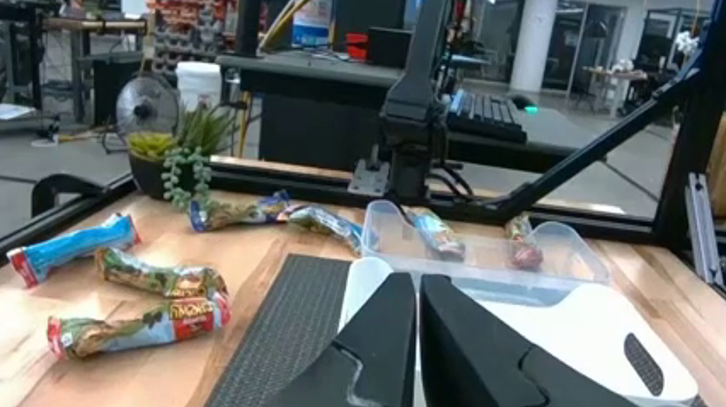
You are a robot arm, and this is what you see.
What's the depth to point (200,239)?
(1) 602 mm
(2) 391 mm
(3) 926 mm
1
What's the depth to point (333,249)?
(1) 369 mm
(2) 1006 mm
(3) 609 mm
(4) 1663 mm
3
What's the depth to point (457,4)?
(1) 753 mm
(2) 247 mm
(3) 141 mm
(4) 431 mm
1
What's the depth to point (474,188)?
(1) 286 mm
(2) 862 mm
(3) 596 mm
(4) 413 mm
2
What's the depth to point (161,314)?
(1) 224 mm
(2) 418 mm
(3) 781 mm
2
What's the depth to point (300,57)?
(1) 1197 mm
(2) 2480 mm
1
